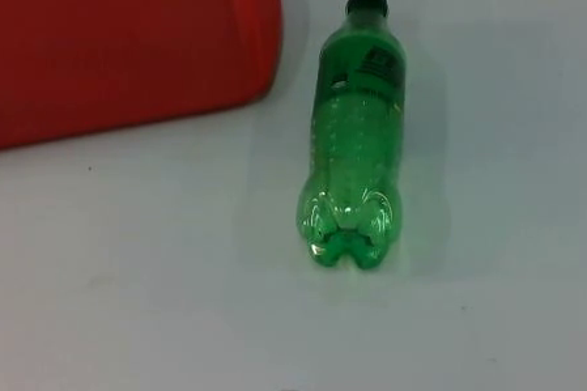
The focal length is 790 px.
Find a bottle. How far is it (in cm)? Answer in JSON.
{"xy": [351, 202], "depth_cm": 45.4}
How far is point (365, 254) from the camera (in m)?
0.47
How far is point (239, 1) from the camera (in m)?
0.66
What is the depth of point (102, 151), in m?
0.56
